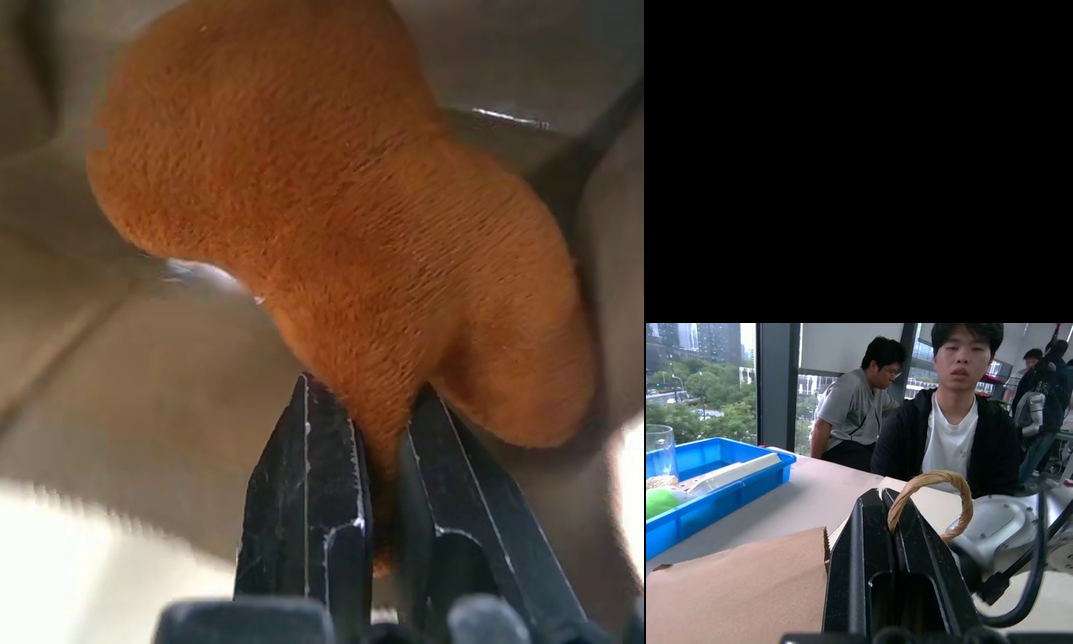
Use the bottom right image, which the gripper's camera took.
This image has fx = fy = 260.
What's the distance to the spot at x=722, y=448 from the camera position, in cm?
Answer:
65.4 centimetres
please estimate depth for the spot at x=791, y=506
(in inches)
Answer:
20.0 inches
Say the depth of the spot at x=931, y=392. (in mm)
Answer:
876 millimetres
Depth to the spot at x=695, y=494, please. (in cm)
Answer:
39.2 centimetres
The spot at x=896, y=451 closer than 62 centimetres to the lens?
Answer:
No
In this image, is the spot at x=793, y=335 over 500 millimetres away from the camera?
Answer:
Yes
